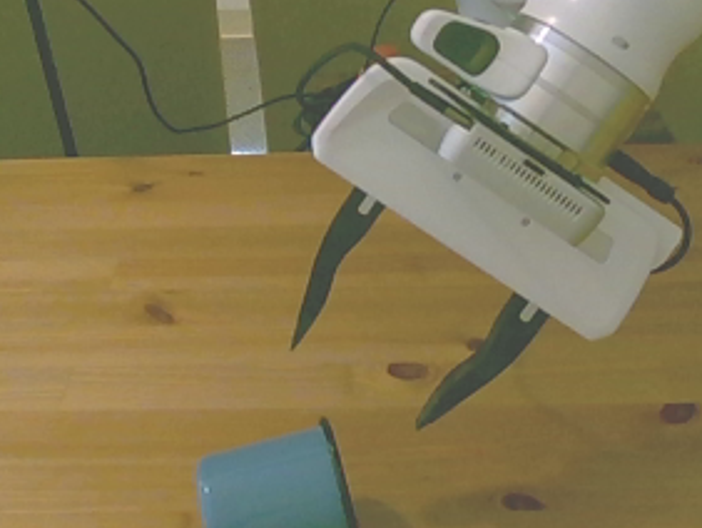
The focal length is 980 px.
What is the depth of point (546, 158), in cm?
51.5
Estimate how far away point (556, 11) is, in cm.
50.2
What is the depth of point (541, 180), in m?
0.528
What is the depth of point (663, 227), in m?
0.543
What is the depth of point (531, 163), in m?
0.514
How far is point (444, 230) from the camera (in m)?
0.535
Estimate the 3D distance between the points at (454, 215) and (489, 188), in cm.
2.4
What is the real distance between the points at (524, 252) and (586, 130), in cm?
7.6
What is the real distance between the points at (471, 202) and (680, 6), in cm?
14.5
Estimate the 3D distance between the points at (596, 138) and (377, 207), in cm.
12.3
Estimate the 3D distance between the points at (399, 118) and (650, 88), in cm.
13.1
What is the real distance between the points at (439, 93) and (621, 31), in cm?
9.6
